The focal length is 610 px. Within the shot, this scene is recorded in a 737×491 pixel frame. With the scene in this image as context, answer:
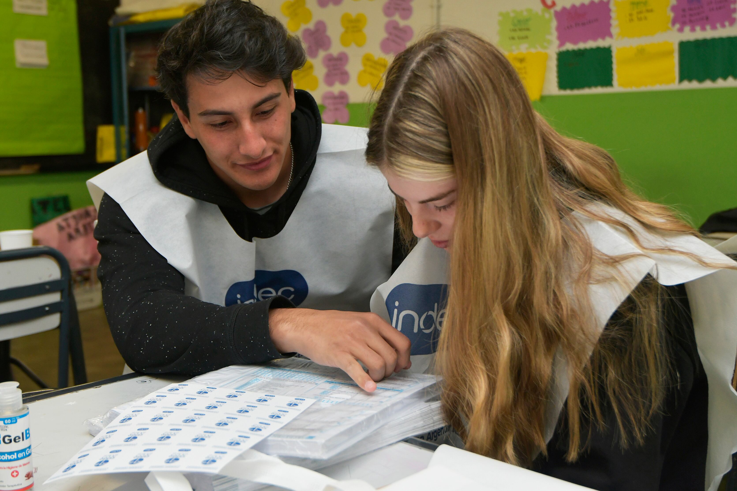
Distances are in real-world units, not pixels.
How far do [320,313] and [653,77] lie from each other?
1.58 m

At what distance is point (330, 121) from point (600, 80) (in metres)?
1.30

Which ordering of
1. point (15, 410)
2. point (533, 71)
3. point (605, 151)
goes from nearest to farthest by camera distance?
point (15, 410)
point (605, 151)
point (533, 71)

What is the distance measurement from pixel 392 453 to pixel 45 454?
435mm

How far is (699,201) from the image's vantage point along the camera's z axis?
6.44ft

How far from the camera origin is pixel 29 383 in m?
2.86

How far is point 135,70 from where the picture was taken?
380 cm

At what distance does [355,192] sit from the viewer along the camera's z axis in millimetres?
1415

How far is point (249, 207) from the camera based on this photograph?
1.40m

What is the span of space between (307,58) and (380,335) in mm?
2126

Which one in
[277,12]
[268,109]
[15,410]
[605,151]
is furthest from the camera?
[277,12]

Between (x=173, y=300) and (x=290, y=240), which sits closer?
(x=173, y=300)

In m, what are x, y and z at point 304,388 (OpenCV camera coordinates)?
(-0.08, 0.19, 0.81)

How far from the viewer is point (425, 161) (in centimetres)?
75

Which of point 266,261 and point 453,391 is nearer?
point 453,391

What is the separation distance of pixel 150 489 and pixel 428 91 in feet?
1.77

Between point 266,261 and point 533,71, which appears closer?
point 266,261

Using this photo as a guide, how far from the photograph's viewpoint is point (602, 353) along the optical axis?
73cm

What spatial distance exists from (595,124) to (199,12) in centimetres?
144

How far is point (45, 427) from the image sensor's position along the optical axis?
0.85 meters

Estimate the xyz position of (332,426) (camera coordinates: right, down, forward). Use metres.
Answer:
(-0.04, 0.20, 0.67)

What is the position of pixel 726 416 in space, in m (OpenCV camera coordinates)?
(0.49, 0.23, 0.84)

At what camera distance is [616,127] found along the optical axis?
2.09 m
